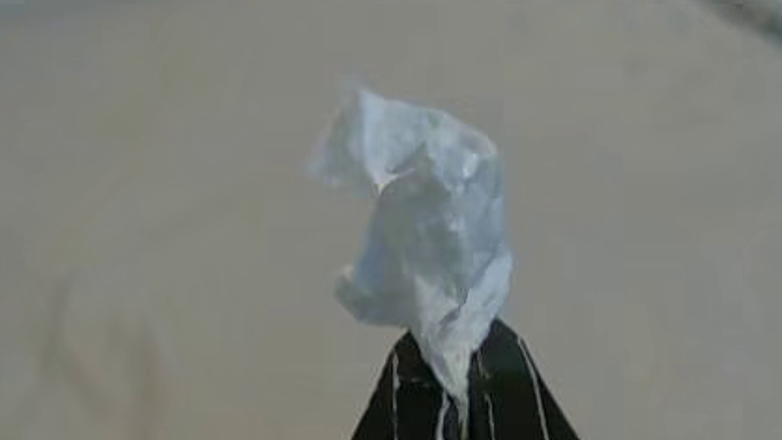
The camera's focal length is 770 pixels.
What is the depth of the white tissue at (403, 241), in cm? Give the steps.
Physical size ≈ 2.8 cm
Endpoints: (371, 323), (453, 118)
Apparent size = √((453 - 371)² + (323 - 118)²) = 221 px
Depth = focal length × physical size / apparent size = 770 × 2.8 / 221 = 9.8 cm
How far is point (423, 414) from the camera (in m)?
0.084
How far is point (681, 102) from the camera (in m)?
0.588
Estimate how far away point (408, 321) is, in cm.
9.4
